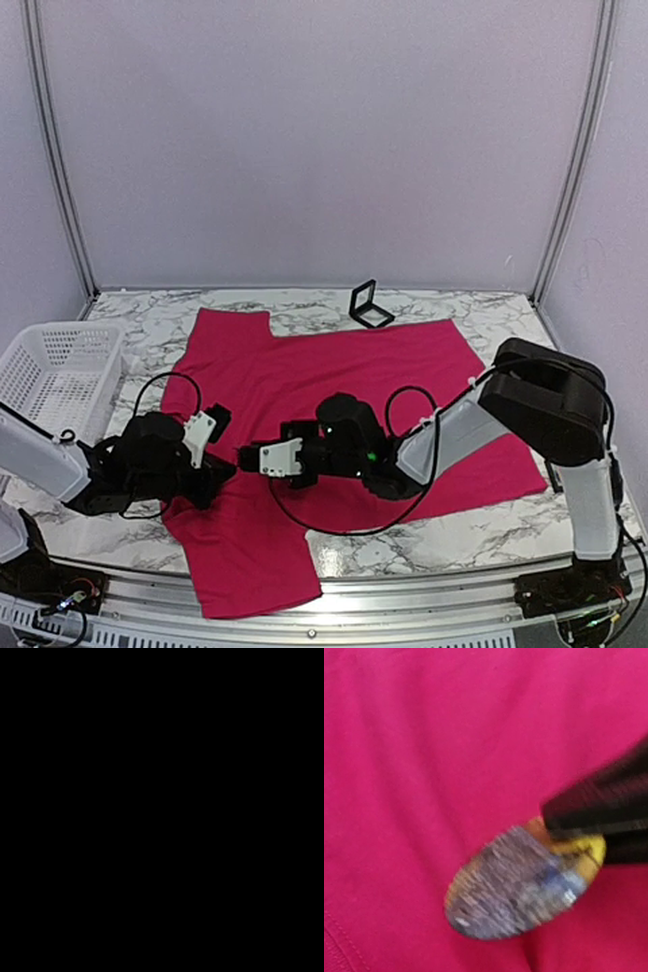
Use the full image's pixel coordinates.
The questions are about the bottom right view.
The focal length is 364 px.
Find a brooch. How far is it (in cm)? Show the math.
Position in the image: (523, 882)
Opposite edges: (453, 926), (589, 835)
Size in pixels = √((589 − 453)² + (926 − 835)²) = 164 px
Physical size ≈ 4.0 cm
Distance from the camera = focal length × physical size / size in pixels = 364 × 4.0 / 164 = 8.9 cm
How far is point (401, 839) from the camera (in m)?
0.12
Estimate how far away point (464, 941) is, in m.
0.11
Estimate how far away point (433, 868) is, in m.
0.12
